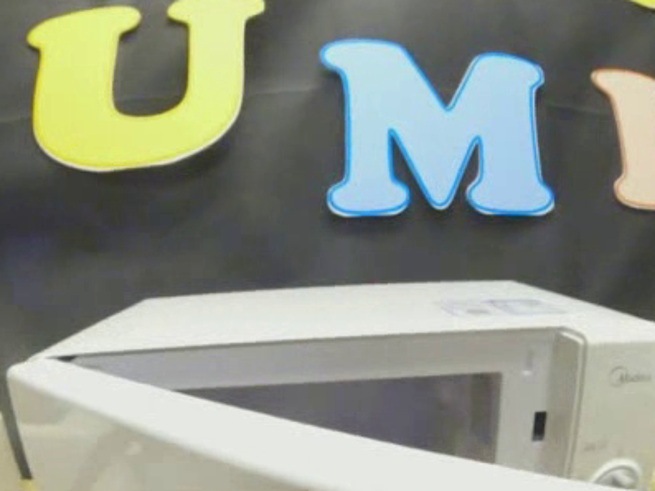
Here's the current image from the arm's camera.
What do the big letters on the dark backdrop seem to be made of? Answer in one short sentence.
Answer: They seem to be cut out of paper or thin card.
Tell me the distance from the viewpoint to the white microwave oven located at (434, 355). Use a full sentence.
Answer: The camera is separated from the white microwave oven located at (434, 355) by 12.4 inches.
When you look at this photo, can you tell me which of the two, the point at (18, 241) or the point at (137, 420), is positioned farther away from the camera that took it? Use a full sentence.
Answer: Of the point at (18, 241) and the point at (137, 420), the more remote from the camera is the point at (18, 241).
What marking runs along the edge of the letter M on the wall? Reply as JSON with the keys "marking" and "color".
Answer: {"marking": "outline", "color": "blue"}
How far is the white microwave oven located at (434, 355) located from the point at (480, 312)? Use a full sentence.
Answer: The distance separating the white microwave oven located at (434, 355) and the point at (480, 312) is roughly 3.4 inches.
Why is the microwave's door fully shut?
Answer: It isn't shut; the door is open.
